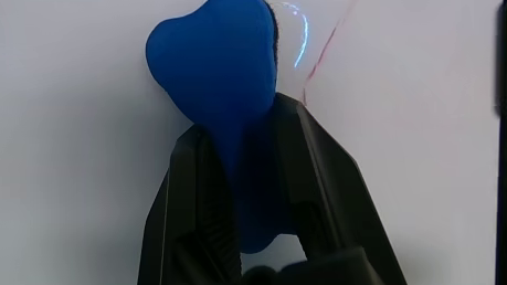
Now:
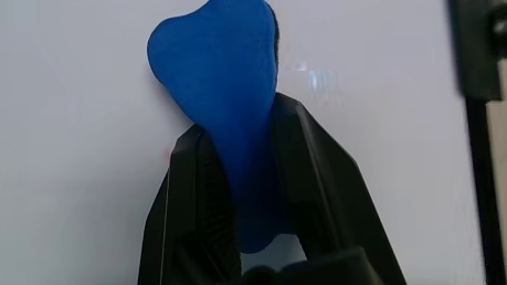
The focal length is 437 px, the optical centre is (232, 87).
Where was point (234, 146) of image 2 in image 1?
moved
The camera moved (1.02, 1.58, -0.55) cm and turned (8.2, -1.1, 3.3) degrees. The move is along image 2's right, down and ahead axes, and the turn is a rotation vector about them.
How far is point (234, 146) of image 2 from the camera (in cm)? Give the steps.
Match in image 1: it moved, so can't triangulate
Depth by eye ≈ 12.4 cm
